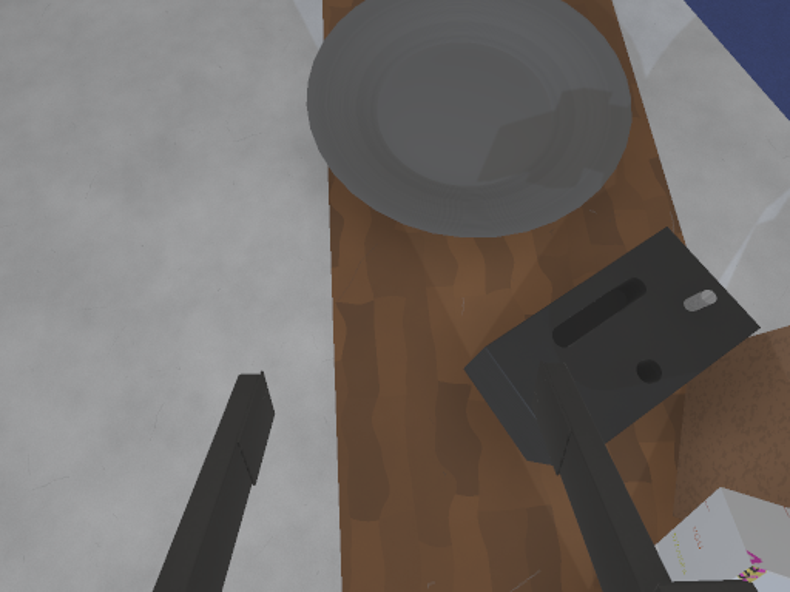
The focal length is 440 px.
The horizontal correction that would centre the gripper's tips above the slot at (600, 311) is 4 inches.
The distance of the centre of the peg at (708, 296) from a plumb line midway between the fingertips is 5 inches.
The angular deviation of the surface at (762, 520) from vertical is 53 degrees.
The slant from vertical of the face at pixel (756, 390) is 0 degrees.
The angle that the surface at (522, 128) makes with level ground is 0 degrees.
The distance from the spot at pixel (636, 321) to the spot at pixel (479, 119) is 7 inches.
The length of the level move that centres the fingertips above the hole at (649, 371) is 4 inches.
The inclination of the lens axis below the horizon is 72 degrees.
